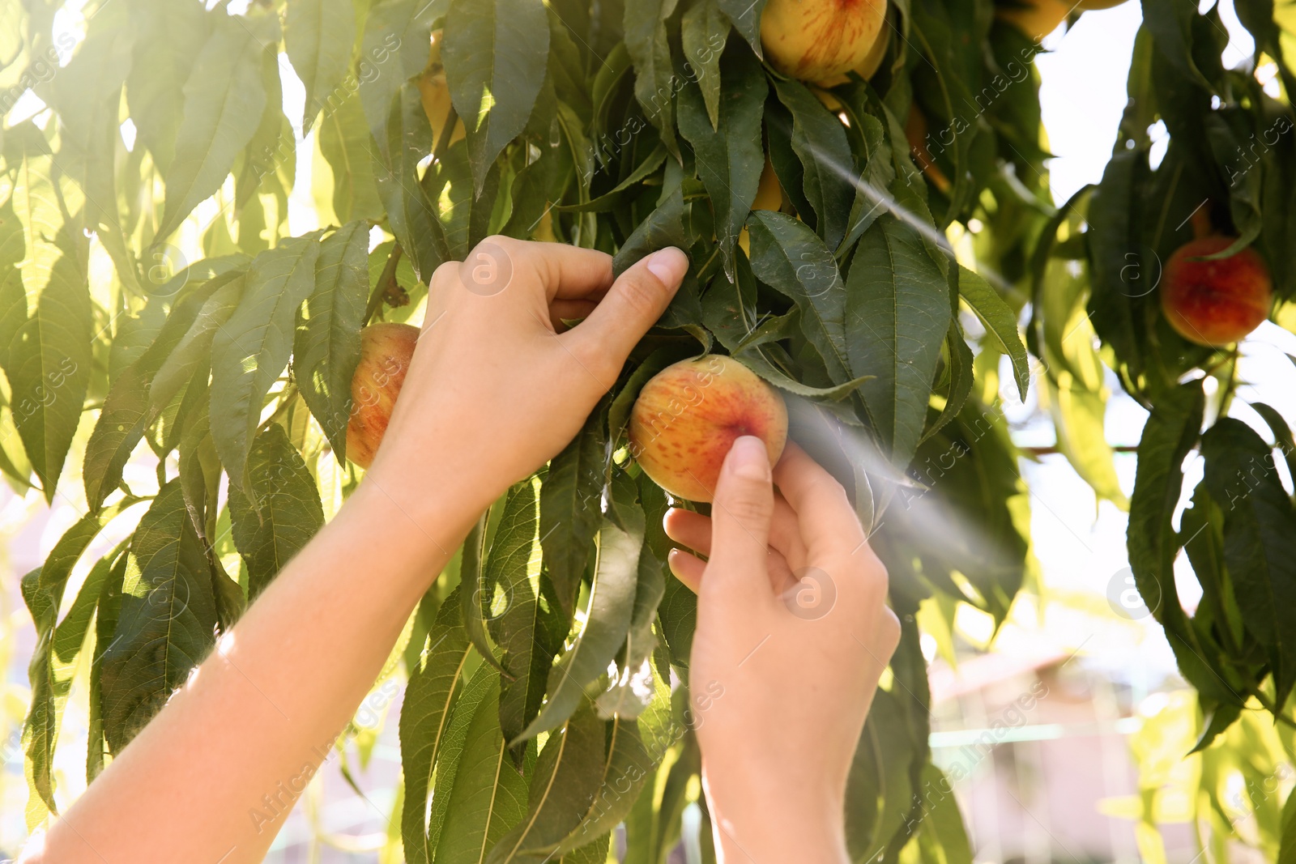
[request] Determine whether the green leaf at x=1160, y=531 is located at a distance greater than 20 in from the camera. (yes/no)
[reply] yes
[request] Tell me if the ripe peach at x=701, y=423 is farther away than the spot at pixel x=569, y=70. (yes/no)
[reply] no
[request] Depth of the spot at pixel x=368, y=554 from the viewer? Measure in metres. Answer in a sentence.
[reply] From the viewpoint of this photo, the spot at pixel x=368, y=554 is 0.484 m away.
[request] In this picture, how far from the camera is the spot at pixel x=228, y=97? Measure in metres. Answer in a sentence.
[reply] Seen from the camera, the spot at pixel x=228, y=97 lies at a depth of 0.548 m.
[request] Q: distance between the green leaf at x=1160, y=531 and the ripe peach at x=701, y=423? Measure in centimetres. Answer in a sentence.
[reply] Between the green leaf at x=1160, y=531 and the ripe peach at x=701, y=423, the distance is 33.6 cm.
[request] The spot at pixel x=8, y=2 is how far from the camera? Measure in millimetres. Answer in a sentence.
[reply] The spot at pixel x=8, y=2 is at a depth of 622 mm.
